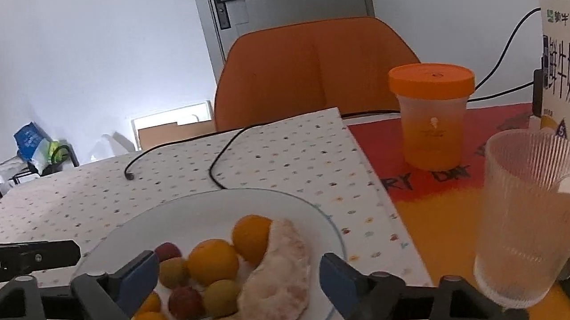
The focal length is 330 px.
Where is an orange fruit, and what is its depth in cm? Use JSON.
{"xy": [211, 262], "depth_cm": 23.4}
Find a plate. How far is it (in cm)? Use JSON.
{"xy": [192, 220], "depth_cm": 30.6}
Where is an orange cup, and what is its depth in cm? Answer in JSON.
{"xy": [434, 93], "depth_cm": 28.5}
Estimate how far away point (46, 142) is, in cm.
185.6
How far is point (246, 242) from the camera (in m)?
0.241
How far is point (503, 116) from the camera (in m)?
0.408
